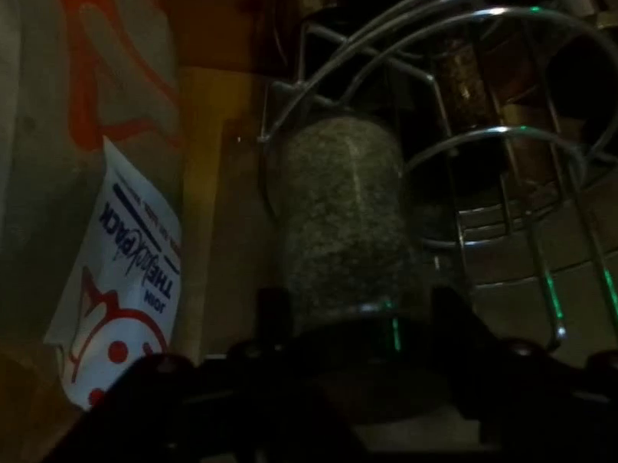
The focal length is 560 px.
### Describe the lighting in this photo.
The photo is very dim, with much of the scene in deep shadow.

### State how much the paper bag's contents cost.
I can't tell the cost of the bag's contents from this photo.

### From where the camera is, is the point at [67, 206] the more distant one compared to the point at [139, 159]? Answer in JSON.
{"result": false}

### Okay, the point at [243, 175] versus the point at [178, 330]: which one's closer to the camera? Answer in JSON.
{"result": "point at [178, 330]"}

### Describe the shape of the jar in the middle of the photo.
The jar is roughly cylindrical.

### How far is the jar at [347, 208] from me, looking through this camera in millimeters? Roughly is fine. Answer in JSON.
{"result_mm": 164}

### Does the point at [247, 299] or the point at [97, 125] sit farther from the camera? Answer in JSON.
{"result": "point at [247, 299]"}

